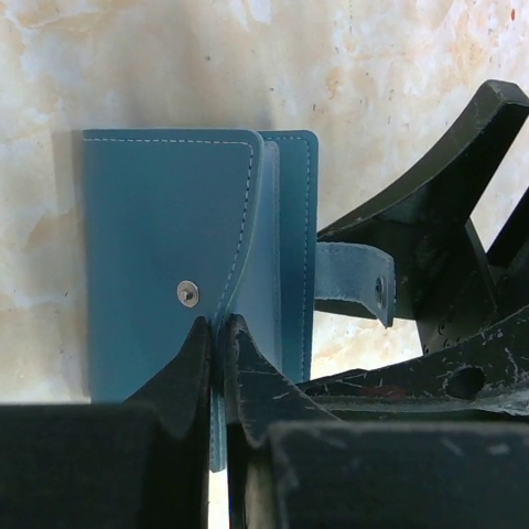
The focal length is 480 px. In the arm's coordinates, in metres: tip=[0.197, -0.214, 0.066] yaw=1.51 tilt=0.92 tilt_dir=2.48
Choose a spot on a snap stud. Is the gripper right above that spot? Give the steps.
Snap stud: pixel (187, 291)
Spot straight below the gripper: (140, 295)
Gap right in the image ≈ -0.009 m (measured in the arm's xy plane; from this camera angle, the point appears right of the landing spot)
Gap up in the image ≈ 0.011 m
Image right, in the arm's axes = (cos(yaw), sin(yaw)) = (cos(1.51), sin(1.51)) = (0.061, 0.998)
Image up, in the arm's axes = (-sin(yaw), cos(yaw)) = (-0.998, 0.061)
Move = gap right × image right + gap up × image up = -0.009 × (0.061, 0.998) + 0.011 × (-0.998, 0.061) = (-0.012, -0.008) m
New position = tip + move = (0.197, -0.214) + (-0.012, -0.008) = (0.185, -0.222) m
Length of the move = √((-0.012)² + (-0.008)²) = 0.014 m
Lined up (within 0.02 m)? 0.014 < 0.02, so yes
